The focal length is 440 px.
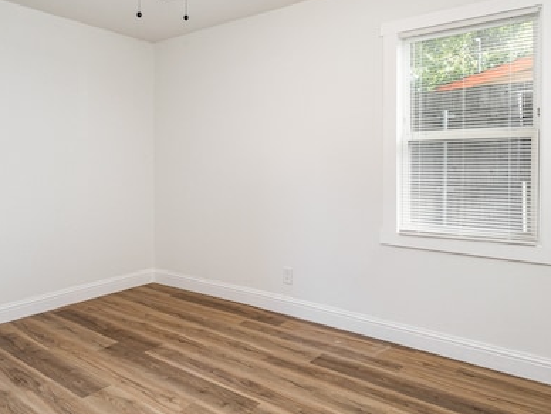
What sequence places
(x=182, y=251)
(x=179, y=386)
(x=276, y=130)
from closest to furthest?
(x=179, y=386)
(x=276, y=130)
(x=182, y=251)

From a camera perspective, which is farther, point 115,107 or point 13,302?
point 115,107

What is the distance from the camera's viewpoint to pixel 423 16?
3019 mm

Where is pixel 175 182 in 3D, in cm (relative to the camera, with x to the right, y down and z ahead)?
(-109, -27, 460)

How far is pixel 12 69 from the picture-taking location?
341cm

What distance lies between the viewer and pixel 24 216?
11.9 feet

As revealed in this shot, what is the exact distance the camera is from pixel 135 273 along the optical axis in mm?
4639

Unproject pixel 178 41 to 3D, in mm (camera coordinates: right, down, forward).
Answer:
(-1038, -1752, 4422)

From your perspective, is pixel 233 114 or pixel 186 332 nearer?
pixel 186 332

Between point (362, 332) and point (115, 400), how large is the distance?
186 cm

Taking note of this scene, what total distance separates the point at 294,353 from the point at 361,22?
97.2 inches

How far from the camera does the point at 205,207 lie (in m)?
4.37

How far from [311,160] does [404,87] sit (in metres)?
0.90

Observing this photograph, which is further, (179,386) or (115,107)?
(115,107)

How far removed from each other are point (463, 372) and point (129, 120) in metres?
3.67

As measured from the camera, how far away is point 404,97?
10.6ft

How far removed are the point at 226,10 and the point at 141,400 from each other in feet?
10.1

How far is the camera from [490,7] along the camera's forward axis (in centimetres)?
279

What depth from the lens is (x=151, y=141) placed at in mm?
4720

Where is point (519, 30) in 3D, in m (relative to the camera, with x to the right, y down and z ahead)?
(1.51, -1.11, 2.80)

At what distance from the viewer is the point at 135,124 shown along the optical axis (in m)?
4.53

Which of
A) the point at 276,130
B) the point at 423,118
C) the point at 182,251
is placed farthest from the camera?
the point at 182,251

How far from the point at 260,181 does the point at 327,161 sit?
0.71 metres
